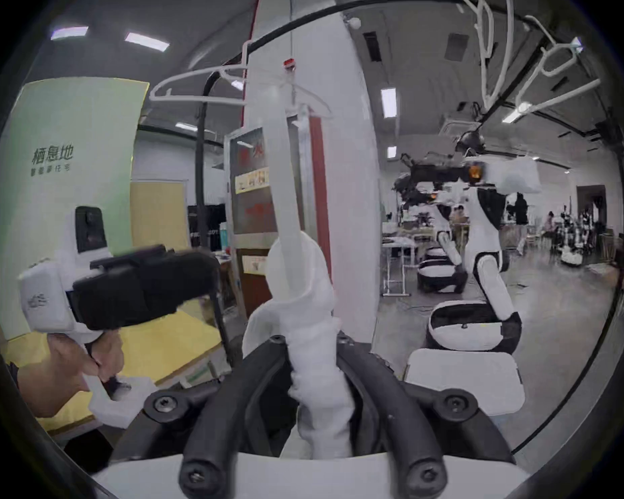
<question>Work out how far point (299,116) is from the camera's viewpoint.</question>
<answer>~93.8 centimeters.</answer>
<question>Could you check if point (370,168) is closer to the camera than 80 centimeters? Yes or no?</question>
<answer>No.</answer>
<question>What's the as-the-crow-flies distance from point (182,216) to point (232,314)?</question>
<answer>~124.9 centimeters.</answer>
<question>What's the distance from my viewpoint to point (218,196)?</question>
<answer>~554.1 centimeters.</answer>
<question>nearer the camera? point (232,314) or point (182,216)</question>
<answer>Point (182,216).</answer>
